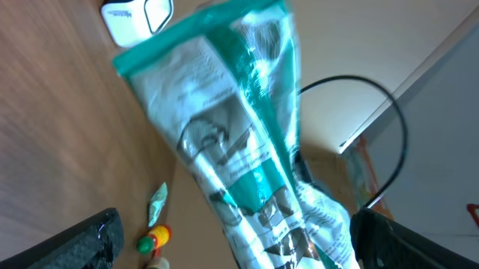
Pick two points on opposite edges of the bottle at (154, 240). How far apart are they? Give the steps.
Physical size ≈ 5.2 cm
Opposite edges: (148, 232), (160, 246)
Apparent size = √((160 - 148)² + (246 - 232)²) = 18 px
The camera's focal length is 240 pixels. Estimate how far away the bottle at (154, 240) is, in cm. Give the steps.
Distance from the camera = focal length × physical size / apparent size = 240 × 5.2 / 18 = 69.3 cm
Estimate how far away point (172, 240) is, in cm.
88.9
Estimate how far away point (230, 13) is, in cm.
17.0
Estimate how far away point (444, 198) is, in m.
1.83
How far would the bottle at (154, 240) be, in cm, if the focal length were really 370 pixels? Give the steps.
Distance from the camera = focal length × physical size / apparent size = 370 × 5.2 / 18 = 106.9 cm
